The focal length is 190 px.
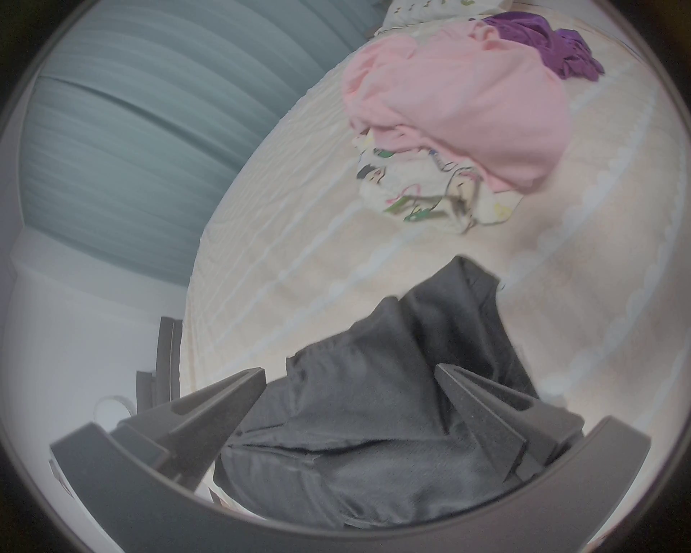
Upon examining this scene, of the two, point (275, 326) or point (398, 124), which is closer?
point (398, 124)

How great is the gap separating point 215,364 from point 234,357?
0.134 meters

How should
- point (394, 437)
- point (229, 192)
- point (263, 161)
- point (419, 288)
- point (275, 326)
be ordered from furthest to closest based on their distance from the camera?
point (229, 192) → point (263, 161) → point (275, 326) → point (419, 288) → point (394, 437)

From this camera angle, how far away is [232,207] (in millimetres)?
669

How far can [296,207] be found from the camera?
0.298 m

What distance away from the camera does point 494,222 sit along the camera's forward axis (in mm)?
108

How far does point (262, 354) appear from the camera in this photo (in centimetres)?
24.7

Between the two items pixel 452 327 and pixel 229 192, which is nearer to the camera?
pixel 452 327

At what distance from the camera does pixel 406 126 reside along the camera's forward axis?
13.0 centimetres

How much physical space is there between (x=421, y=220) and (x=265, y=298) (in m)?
0.244

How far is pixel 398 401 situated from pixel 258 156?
3.211 feet

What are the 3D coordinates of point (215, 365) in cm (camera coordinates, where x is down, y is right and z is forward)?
(21.3, -31.4, 36.8)

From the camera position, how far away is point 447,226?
0.424 feet

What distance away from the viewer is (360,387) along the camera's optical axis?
0.413 ft

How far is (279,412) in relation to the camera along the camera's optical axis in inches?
7.20

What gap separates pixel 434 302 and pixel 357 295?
0.250ft

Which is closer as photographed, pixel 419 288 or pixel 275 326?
pixel 419 288

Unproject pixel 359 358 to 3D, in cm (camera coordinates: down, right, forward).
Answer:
(6.2, 1.1, 13.5)

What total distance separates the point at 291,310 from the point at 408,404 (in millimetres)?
175

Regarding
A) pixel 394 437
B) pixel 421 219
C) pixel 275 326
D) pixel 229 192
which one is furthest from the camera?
pixel 229 192

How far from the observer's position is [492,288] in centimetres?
9.8

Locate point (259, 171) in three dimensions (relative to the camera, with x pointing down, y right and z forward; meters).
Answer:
(-0.370, -0.300, 0.566)

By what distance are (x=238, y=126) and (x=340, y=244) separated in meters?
1.365
